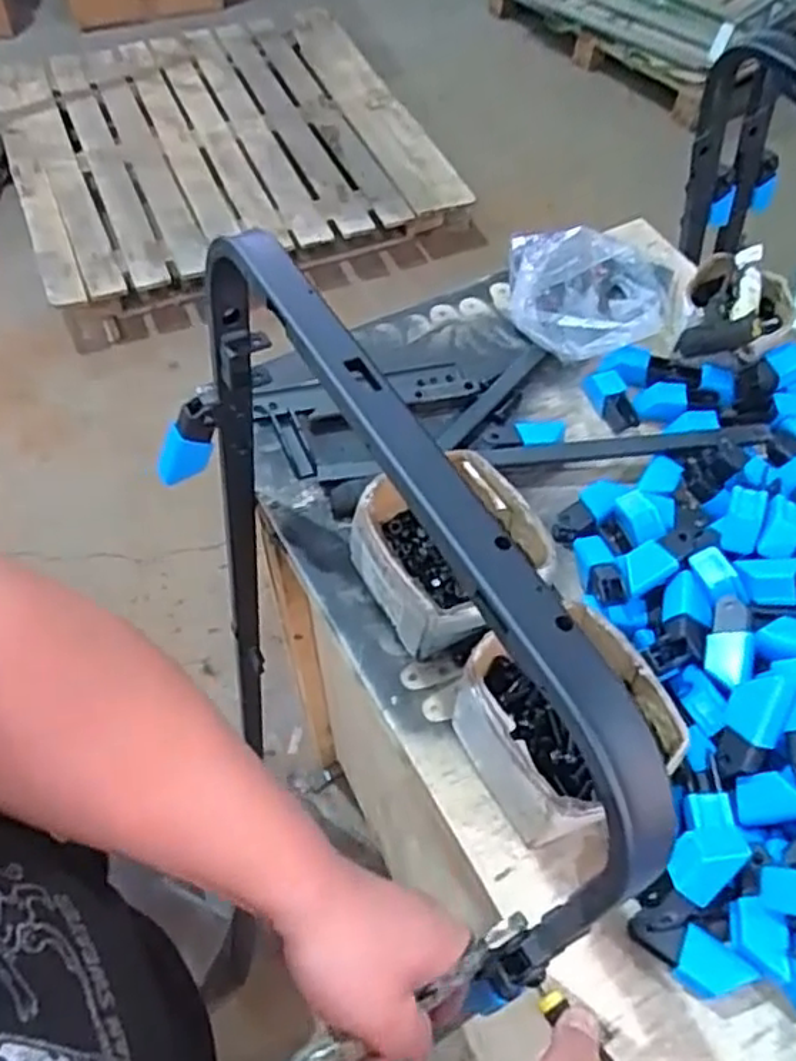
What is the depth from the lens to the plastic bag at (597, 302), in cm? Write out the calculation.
Edges: (509, 293), (666, 293)
True size across the view ≈ 17.5 cm
Apparent size = 666 - 509 = 157 px
Focal length ≈ 820 px
Distance = focal length · true size / apparent size = 820 · 17.5 / 157 = 91.4 cm
